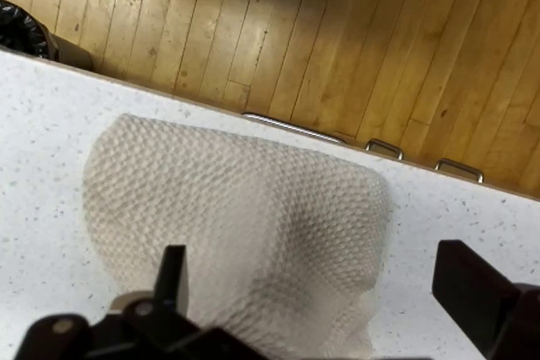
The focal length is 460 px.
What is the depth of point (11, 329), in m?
0.310
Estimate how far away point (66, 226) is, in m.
0.292
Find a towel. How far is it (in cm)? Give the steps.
Location: (275, 209)
Edges: (85, 217), (378, 271)
Span in pixels = sqrt((378 - 85)**2 + (271 - 217)**2) = 298 px
Real span ~ 19.2 cm
Distance = focal length * real span / span in pixels = 460 * 19.2 / 298 = 29.6 cm
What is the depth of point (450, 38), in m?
0.994
